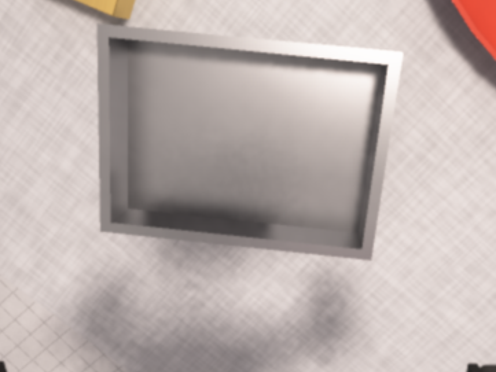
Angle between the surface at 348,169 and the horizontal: 0°
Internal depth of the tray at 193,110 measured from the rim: 26 millimetres
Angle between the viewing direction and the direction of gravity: 16°
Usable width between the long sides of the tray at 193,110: 94 millimetres
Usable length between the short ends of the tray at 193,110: 134 millimetres
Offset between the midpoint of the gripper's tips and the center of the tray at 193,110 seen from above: 32 millimetres
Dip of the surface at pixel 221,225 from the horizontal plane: 89°
